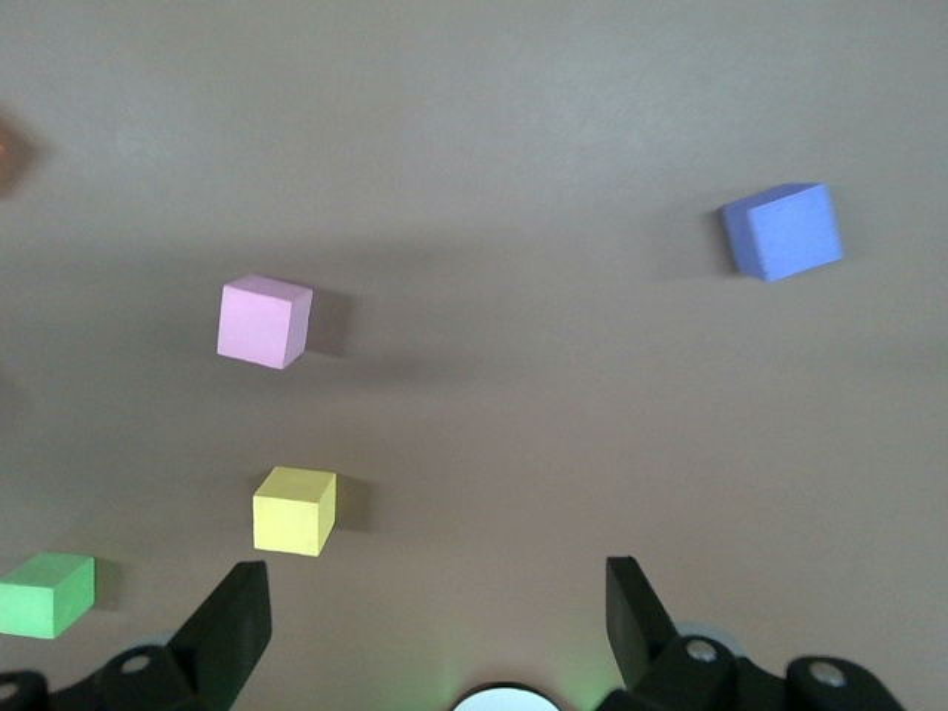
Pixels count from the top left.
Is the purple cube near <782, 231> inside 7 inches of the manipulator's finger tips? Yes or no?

no

